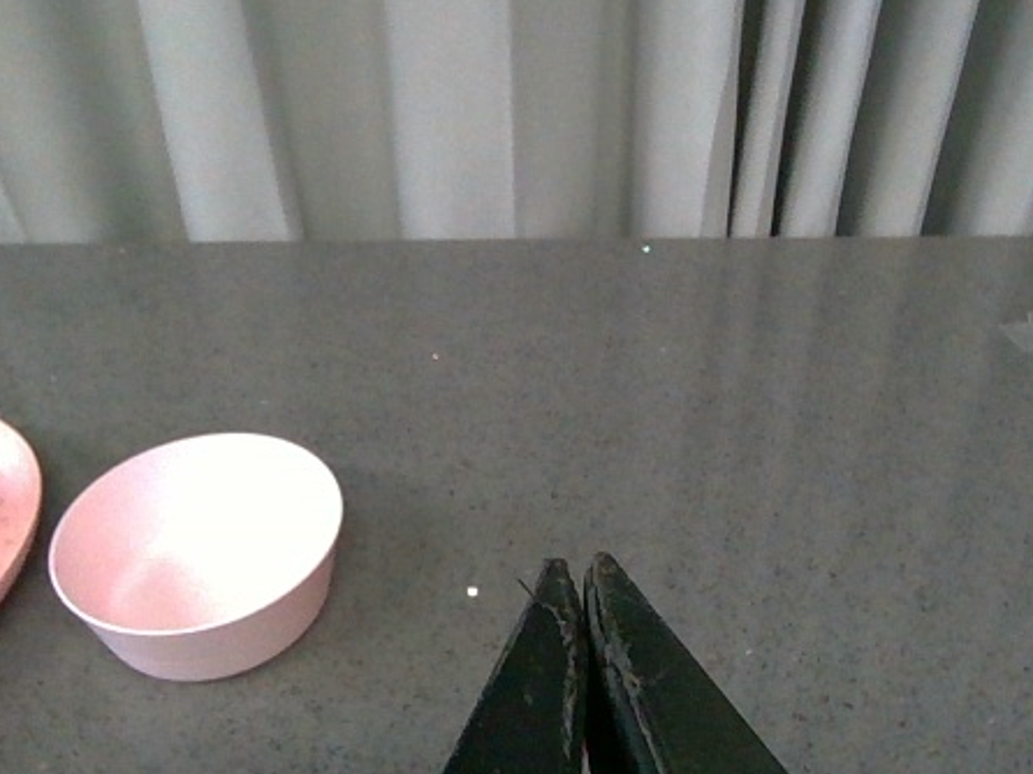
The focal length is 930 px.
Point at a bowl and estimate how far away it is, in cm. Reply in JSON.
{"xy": [193, 555], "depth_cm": 43.3}
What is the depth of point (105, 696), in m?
0.371
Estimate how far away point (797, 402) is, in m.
0.541
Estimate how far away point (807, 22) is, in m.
0.630
